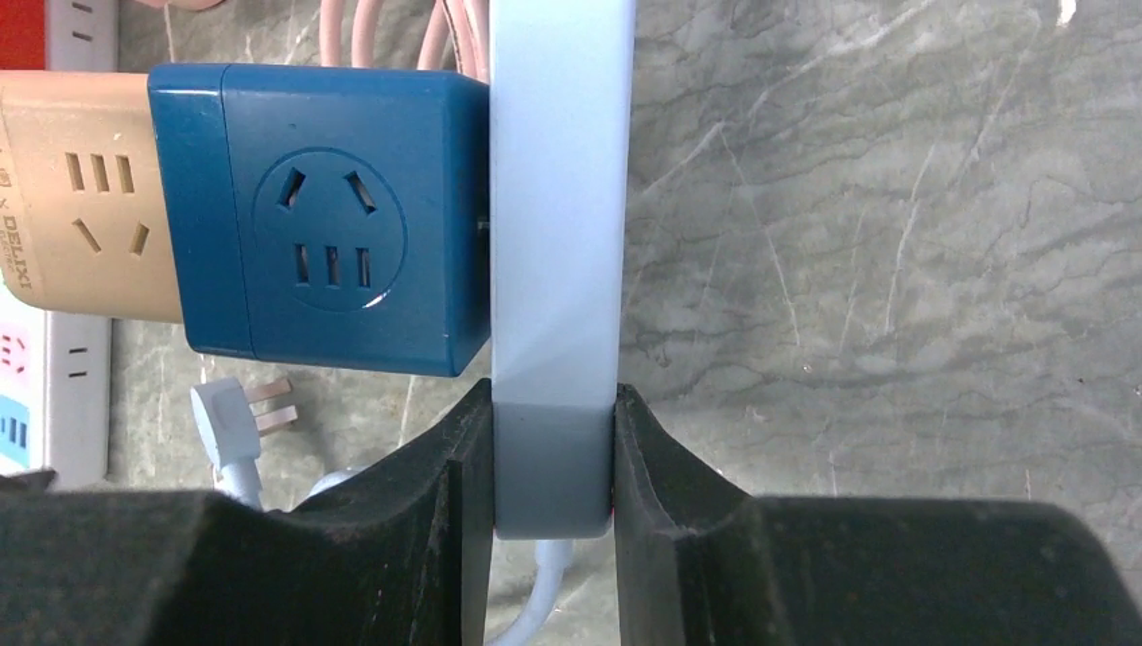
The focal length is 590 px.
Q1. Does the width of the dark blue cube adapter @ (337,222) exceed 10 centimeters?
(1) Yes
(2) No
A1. (2)

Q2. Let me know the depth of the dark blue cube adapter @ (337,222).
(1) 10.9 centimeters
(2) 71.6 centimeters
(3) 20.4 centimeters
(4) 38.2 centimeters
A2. (1)

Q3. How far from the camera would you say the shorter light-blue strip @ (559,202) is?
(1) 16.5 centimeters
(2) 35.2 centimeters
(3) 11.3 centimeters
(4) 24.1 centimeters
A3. (3)

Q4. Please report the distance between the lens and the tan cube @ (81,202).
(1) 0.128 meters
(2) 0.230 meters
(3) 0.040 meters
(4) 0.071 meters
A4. (1)

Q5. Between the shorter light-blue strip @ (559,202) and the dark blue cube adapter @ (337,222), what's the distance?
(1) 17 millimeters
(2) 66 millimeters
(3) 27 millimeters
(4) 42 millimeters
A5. (4)

